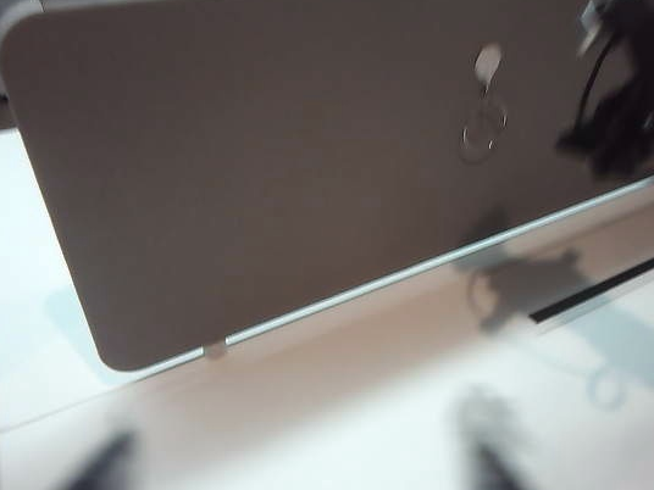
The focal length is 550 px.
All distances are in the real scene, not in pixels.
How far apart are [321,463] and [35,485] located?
233 millimetres

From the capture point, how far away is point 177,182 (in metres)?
0.45

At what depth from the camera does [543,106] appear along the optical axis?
606 millimetres

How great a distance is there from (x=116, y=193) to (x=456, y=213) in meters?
0.37

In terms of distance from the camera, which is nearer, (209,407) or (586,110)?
(209,407)

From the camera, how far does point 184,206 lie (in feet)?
1.51

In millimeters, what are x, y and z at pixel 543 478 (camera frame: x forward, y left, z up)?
(456, -178, -192)

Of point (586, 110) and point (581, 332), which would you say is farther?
point (586, 110)

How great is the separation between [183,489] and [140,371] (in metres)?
0.14

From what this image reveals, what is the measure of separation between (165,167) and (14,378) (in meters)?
0.29

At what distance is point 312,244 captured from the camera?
1.803ft

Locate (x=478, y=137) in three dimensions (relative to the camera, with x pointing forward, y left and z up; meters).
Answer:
(0.584, -0.163, 0.116)

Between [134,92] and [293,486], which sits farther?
[293,486]

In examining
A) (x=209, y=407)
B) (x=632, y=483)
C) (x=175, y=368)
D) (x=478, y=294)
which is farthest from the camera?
(x=478, y=294)

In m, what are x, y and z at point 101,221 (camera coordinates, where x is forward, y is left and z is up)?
(0.435, 0.172, 0.019)

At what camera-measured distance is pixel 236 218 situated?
49.1 cm

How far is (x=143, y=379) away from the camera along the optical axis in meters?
0.56

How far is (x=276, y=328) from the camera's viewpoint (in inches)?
23.93

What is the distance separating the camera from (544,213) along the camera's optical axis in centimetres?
71.7

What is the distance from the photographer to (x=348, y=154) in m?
0.51

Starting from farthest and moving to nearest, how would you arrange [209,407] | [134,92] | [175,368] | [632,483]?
[175,368], [209,407], [632,483], [134,92]

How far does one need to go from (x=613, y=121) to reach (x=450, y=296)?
287mm

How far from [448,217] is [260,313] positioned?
0.24 meters
